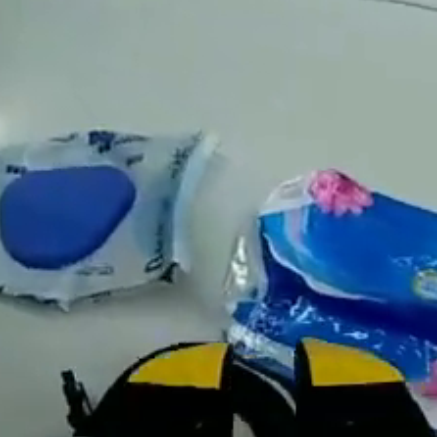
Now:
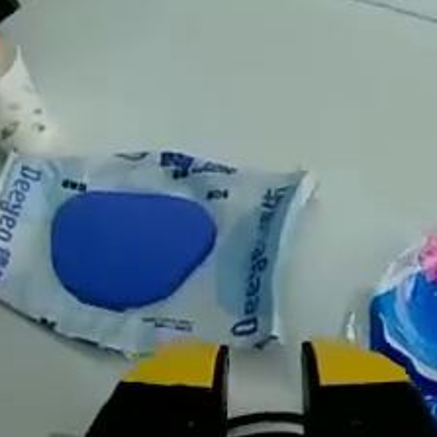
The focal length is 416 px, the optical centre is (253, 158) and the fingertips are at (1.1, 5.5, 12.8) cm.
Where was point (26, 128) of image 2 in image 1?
out of view
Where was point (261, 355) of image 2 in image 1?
[173, 288]
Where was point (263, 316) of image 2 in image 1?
[168, 251]
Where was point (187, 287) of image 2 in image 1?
[111, 239]
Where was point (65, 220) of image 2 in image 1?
[9, 200]
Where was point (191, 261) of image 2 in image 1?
[114, 218]
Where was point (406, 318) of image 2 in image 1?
[298, 241]
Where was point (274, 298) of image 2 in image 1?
[176, 234]
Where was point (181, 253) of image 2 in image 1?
[105, 213]
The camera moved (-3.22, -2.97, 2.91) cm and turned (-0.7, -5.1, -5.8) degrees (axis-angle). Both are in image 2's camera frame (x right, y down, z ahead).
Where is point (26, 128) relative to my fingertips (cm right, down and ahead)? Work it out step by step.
Match in image 1: out of view, so can't triangulate
Depth ~ 28.5 cm
Right of the camera ~ -17.4 cm
Down from the camera ~ -2.3 cm
Offset = (right, down, depth) - fingertips = (-17.4, -2.3, 28.5) - (1.1, 5.5, 12.8) = (-18.5, -7.8, 15.7) cm
Would the fingertips close on that exact spot? no
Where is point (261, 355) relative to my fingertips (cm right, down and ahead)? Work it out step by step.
Match in image 1: (173, 288)
Lens distortion: too large to triangulate
Depth ~ 18.3 cm
Right of the camera ~ 0.4 cm
Down from the camera ~ 9.5 cm
Offset = (right, down, depth) - fingertips = (0.4, 9.5, 18.3) - (1.1, 5.5, 12.8) = (-0.7, 4.0, 5.5) cm
Would the fingertips close on that exact spot? no
